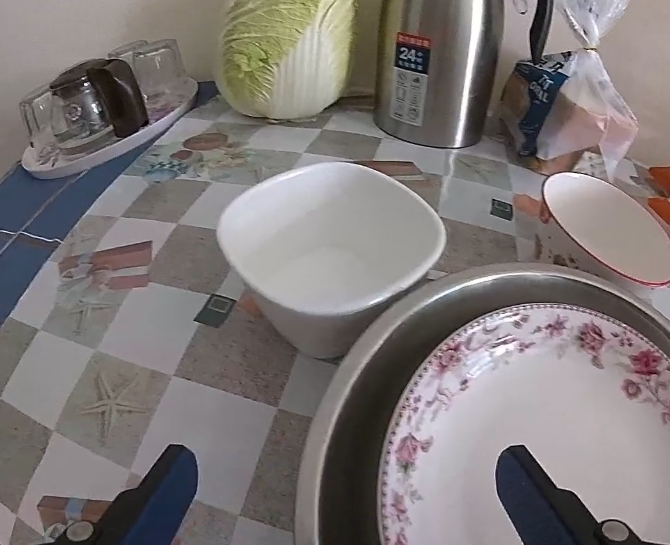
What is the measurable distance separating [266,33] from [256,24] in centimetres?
1.4

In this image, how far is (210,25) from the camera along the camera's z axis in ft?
1.57

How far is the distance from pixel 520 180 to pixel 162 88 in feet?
1.53

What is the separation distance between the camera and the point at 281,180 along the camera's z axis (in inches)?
9.16

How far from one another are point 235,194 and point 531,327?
0.26 m

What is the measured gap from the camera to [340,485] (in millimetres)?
118

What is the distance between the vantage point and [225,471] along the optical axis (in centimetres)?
17.3

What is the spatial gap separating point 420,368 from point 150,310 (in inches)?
7.30

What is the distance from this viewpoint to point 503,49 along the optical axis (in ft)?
1.35

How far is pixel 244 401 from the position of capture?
0.20m

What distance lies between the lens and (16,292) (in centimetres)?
26.0

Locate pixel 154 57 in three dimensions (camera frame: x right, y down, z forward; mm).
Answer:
(-239, -302, 435)

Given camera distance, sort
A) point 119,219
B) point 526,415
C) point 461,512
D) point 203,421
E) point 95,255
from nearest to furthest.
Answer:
point 461,512 < point 526,415 < point 203,421 < point 95,255 < point 119,219

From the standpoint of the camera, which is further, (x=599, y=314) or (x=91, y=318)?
(x=91, y=318)

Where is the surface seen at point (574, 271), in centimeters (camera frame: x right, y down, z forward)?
(13.0, -0.5, 18.6)

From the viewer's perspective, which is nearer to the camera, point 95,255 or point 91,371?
point 91,371

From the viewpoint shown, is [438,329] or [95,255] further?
[95,255]

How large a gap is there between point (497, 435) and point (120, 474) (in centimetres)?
19.5

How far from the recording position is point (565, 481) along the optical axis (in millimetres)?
142

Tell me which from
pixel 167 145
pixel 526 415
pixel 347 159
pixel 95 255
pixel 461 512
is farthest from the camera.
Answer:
pixel 167 145

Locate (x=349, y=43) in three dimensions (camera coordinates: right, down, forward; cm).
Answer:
(1.3, -24.3, 36.2)

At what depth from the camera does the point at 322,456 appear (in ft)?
0.41

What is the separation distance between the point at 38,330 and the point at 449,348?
283 mm
